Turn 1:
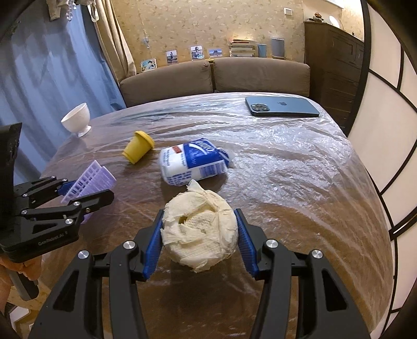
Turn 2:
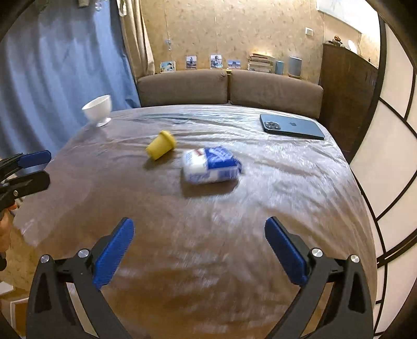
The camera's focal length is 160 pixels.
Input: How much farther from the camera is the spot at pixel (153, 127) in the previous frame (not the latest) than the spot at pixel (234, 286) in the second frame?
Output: 156 millimetres
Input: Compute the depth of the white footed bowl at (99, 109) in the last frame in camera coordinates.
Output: 332 millimetres
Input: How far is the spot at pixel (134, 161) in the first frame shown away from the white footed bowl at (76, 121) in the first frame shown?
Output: 265 millimetres
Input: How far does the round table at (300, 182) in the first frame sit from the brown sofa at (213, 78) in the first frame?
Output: 1406 millimetres
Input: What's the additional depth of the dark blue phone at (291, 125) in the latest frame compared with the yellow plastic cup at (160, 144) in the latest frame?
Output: 45 millimetres
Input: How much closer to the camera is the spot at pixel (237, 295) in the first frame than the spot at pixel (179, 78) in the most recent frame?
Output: 1208 millimetres
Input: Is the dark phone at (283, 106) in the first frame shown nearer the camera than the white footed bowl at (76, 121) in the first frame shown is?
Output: yes
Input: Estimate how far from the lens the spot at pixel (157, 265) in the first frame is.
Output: 127 millimetres
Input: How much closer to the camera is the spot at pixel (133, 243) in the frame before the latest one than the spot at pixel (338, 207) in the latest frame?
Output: 81 millimetres
